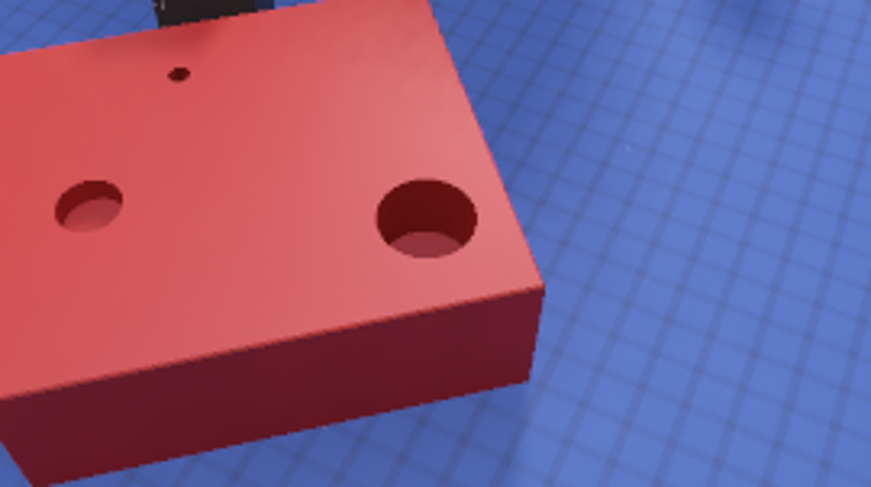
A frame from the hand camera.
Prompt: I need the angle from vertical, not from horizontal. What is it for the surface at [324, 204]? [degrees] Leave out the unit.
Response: 90

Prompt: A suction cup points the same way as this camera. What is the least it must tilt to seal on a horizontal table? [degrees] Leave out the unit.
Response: 37

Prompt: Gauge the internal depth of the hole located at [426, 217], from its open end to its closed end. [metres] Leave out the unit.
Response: 0.018

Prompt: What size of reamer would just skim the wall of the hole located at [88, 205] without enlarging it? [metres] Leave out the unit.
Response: 0.014

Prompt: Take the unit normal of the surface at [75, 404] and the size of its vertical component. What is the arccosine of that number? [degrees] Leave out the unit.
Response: 90

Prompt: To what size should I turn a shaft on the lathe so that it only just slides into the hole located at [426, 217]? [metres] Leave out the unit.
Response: 0.020

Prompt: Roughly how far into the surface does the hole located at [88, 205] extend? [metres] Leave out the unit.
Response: 0.006

